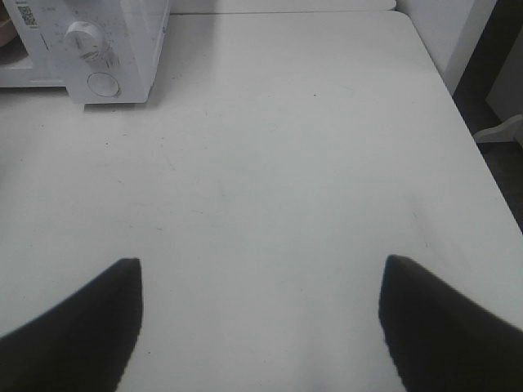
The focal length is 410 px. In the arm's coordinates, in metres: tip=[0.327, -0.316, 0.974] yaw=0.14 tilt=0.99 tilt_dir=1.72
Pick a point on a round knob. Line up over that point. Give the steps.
Round knob: pixel (84, 38)
Spot straight below the gripper: below the picture
Error right in the picture: about -0.179 m
Error up in the picture: about 0.325 m
Picture right, in the arm's axes = (cos(yaw), sin(yaw)) = (cos(0.14), sin(0.14)) = (0.990, 0.140)
Picture up, in the arm's axes = (-sin(yaw), cos(yaw)) = (-0.140, 0.990)
Move = error right * picture right + error up * picture up = -0.179 * (0.990, 0.140) + 0.325 * (-0.140, 0.990) = (-0.223, 0.297) m
Target = tip + move = (0.327, -0.316) + (-0.223, 0.297) = (0.104, -0.019) m
Length of the move = sqrt((-0.223)^2 + 0.297^2) = 0.371 m
Already lined up (within 0.02 m)? 0.371 >= 0.02, so no
